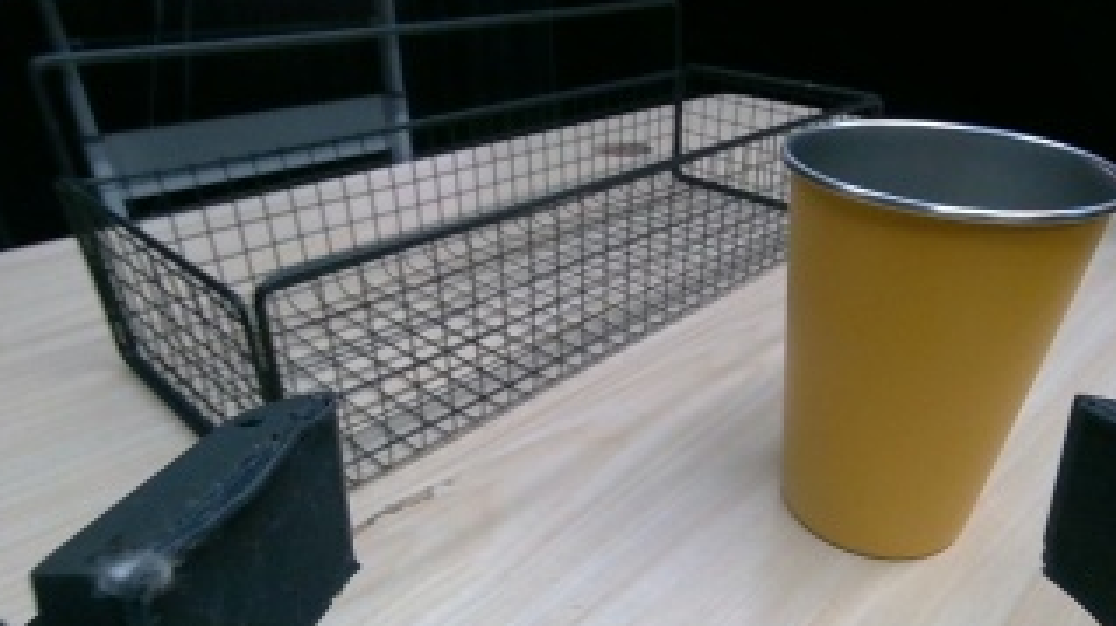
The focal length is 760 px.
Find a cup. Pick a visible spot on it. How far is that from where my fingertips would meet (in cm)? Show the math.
Where the fingertips would meet: pixel (694, 421), depth ≈ 11.4 cm
Cup: pixel (932, 326), depth ≈ 17.7 cm
Ahead = object depth − fingertip depth = 17.7 − 11.4 = 6.3 cm
Right of the fingertips ≈ 6.1 cm
Down from the fingertips ≈ -1.8 cm
Straight-line distance = √(ahead² + right² + down²) = √(6.3² + 6.1² + (-1.8)²) = 9.0 cm
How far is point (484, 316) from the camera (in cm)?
36.0
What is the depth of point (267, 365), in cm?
20.4
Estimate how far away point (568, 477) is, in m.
0.26
